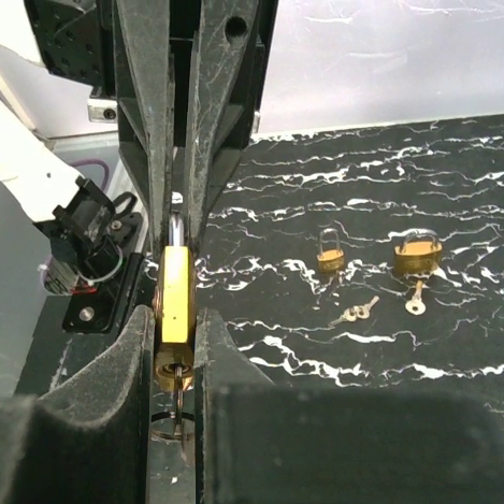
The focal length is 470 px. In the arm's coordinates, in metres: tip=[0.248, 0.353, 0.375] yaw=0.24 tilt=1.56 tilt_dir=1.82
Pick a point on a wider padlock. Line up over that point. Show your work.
Wider padlock: pixel (418, 254)
Going straight down, the gripper lands at: (180, 317)
Error right in the image ≈ 0.175 m
Error up in the image ≈ 0.240 m
Image right, in the arm's axes = (cos(yaw), sin(yaw)) = (cos(0.24), sin(0.24)) = (0.971, 0.238)
Image up, in the arm's axes = (-sin(yaw), cos(yaw)) = (-0.238, 0.971)
Move = error right × image right + error up × image up = 0.175 × (0.971, 0.238) + 0.240 × (-0.238, 0.971) = (0.113, 0.275) m
Target = tip + move = (0.248, 0.353) + (0.113, 0.275) = (0.361, 0.628) m
Length of the move = √(0.113² + 0.275²) = 0.297 m
Lined up already (within 0.02 m)? 0.297 ≥ 0.02, so no
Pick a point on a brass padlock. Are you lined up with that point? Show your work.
Brass padlock: pixel (176, 288)
Going straight down, the gripper lands at: (180, 317)
Error right in the image ≈ 0.004 m
Error up in the image ≈ -0.003 m
Image right, in the arm's axes = (cos(yaw), sin(yaw)) = (cos(0.24), sin(0.24)) = (0.971, 0.238)
Image up, in the arm's axes = (-sin(yaw), cos(yaw)) = (-0.238, 0.971)
Move = error right × image right + error up × image up = 0.004 × (0.971, 0.238) + (-0.003) × (-0.238, 0.971) = (0.005, -0.002) m
Target = tip + move = (0.248, 0.353) + (0.005, -0.002) = (0.253, 0.351) m
Length of the move = √(0.005² + (-0.002)²) = 0.005 m
Lined up (within 0.02 m)? 0.005 < 0.02, so yes
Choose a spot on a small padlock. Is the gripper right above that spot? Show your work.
Small padlock: pixel (331, 256)
Going straight down, the gripper lands at: (180, 317)
Error right in the image ≈ 0.087 m
Error up in the image ≈ 0.268 m
Image right, in the arm's axes = (cos(yaw), sin(yaw)) = (cos(0.24), sin(0.24)) = (0.971, 0.238)
Image up, in the arm's axes = (-sin(yaw), cos(yaw)) = (-0.238, 0.971)
Move = error right × image right + error up × image up = 0.087 × (0.971, 0.238) + 0.268 × (-0.238, 0.971) = (0.021, 0.281) m
Target = tip + move = (0.248, 0.353) + (0.021, 0.281) = (0.269, 0.634) m
Length of the move = √(0.021² + 0.281²) = 0.282 m
Lined up (within 0.02 m)? 0.282 ≥ 0.02, so no
